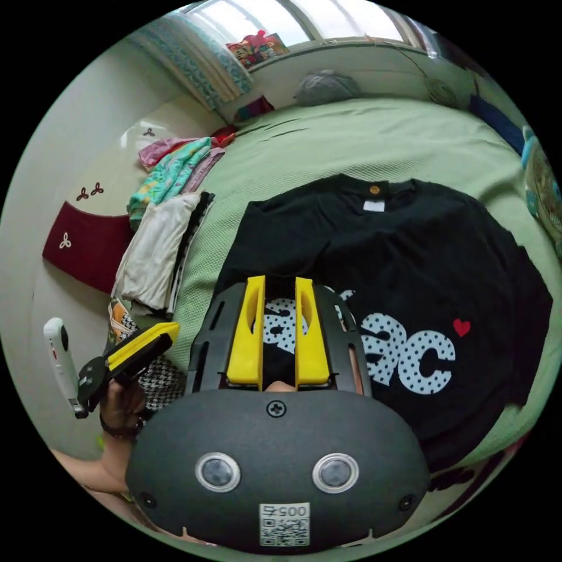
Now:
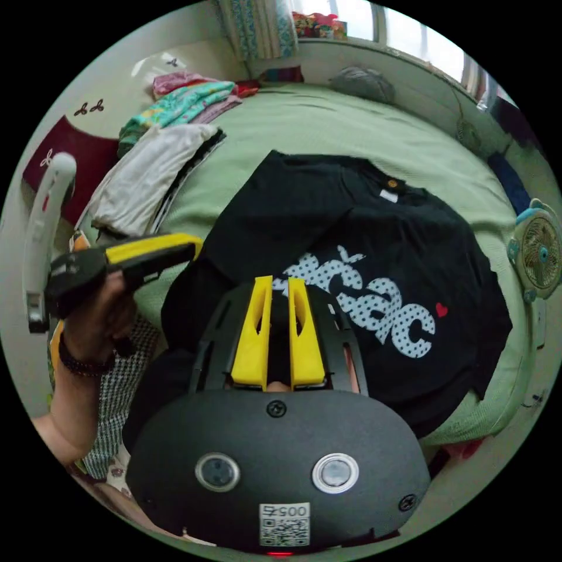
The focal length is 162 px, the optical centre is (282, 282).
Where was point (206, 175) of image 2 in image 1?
[204, 241]
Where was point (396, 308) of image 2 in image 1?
[399, 342]
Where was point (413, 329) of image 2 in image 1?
[425, 361]
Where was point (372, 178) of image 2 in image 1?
[351, 193]
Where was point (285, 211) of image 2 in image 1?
[268, 264]
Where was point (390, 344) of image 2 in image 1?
[398, 383]
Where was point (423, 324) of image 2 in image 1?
[439, 351]
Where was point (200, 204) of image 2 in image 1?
[202, 270]
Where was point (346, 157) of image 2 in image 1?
[321, 180]
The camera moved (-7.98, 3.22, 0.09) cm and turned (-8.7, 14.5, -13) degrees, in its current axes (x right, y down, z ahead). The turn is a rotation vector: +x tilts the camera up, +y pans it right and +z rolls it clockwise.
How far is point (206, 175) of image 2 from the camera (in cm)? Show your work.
Match in image 1: (204, 241)
Lens distortion: too large to triangulate
Estimated depth ≈ 29.6 cm
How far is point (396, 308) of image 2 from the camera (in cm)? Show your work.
Match in image 1: (399, 342)
Lens distortion: too large to triangulate
Estimated depth ≈ 19.0 cm
